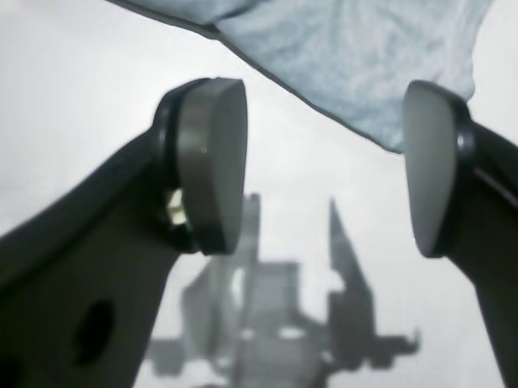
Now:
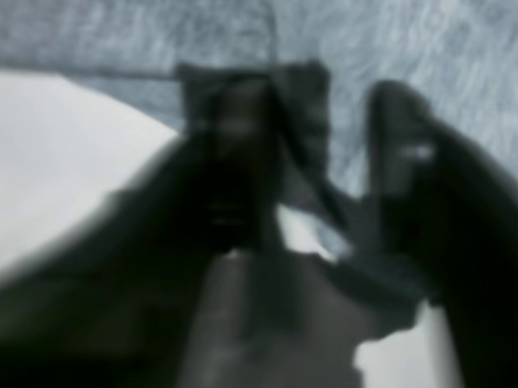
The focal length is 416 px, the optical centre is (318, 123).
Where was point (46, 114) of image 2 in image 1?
[245, 64]
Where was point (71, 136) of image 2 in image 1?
[253, 72]
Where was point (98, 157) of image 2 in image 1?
[262, 80]
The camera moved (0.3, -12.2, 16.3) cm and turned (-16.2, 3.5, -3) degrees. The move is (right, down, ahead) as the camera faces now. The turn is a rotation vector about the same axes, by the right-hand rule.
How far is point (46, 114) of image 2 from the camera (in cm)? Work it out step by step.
Same point in image 1: (245, 64)
Lens distortion: small
Corrected for the turn = (245, 64) rotated by (16.2, -3.5, 3) degrees = (217, -71)
Shift in y = -71 - 114 = -185 px
Pixels from centre = -71 - 123 = -194 px
Depth = (focal length × move down - pixels from centre × move ahead) / shift = (416 × (-12.2) - (-194) × 16.3) / (-185) = (-5075.2 - (-3162.2)) / (-185) = -1913 / (-185) = 10.3 cm
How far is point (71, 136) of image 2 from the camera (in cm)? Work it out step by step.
Same point in image 1: (253, 72)
Lens distortion: small
Corrected for the turn = (253, 72) rotated by (16.2, -3.5, 3) degrees = (226, -61)
Shift in y = -61 - 136 = -197 px
Pixels from centre = -61 - 123 = -184 px
Depth = (focal length × move down - pixels from centre × move ahead) / shift = (416 × (-12.2) - (-184) × 16.3) / (-197) = (-5075.2 - (-2999.2)) / (-197) = -2076 / (-197) = 10.5 cm
